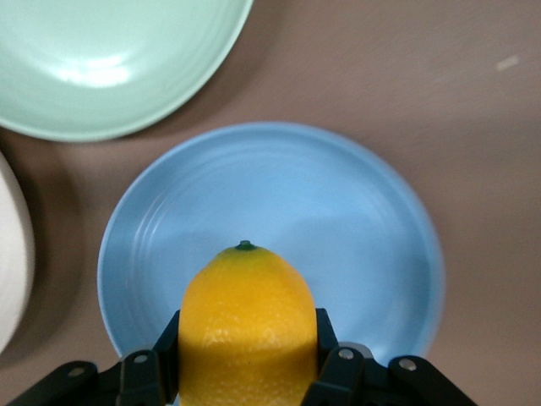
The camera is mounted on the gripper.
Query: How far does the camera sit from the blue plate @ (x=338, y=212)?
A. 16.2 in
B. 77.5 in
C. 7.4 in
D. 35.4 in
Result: C
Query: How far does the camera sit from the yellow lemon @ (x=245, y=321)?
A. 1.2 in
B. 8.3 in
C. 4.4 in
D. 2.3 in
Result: C
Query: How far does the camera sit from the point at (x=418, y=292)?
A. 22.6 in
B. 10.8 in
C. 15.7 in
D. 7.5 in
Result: D
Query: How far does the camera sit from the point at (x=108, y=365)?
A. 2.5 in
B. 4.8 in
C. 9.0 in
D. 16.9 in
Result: C
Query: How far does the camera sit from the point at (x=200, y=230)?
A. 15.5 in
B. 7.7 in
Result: B
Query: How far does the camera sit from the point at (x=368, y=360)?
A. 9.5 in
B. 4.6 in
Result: B
